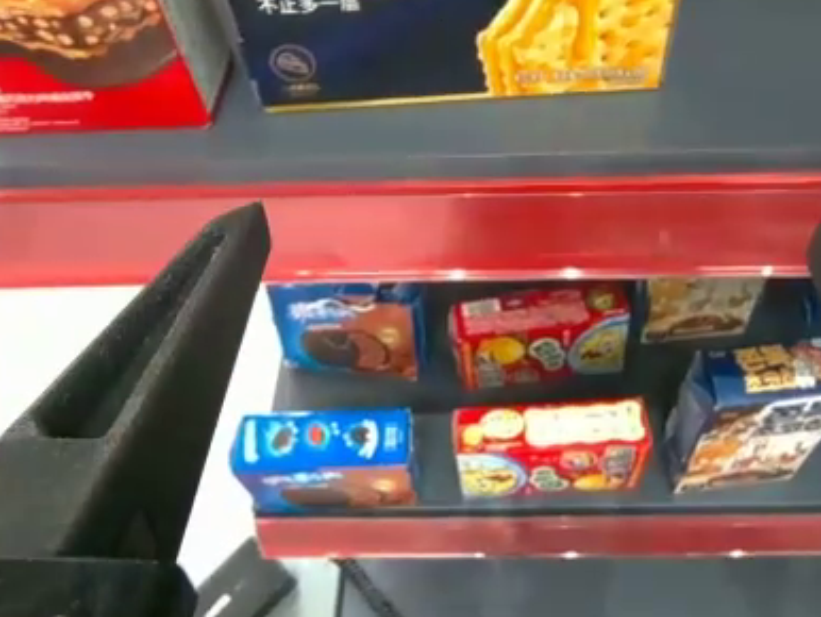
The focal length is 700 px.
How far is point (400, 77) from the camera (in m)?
0.256
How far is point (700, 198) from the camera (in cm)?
25.0
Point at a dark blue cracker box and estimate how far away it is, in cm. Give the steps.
Location: (320, 460)
Opposite edges: (232, 464), (411, 458)
Size in pixels = sqrt((411 - 232)^2 + (464 - 458)^2) = 179 px
True size: about 13.0 cm
Distance from the camera = focal length * true size / size in pixels = 700 * 13.0 / 179 = 50.8 cm
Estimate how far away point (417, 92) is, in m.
0.262
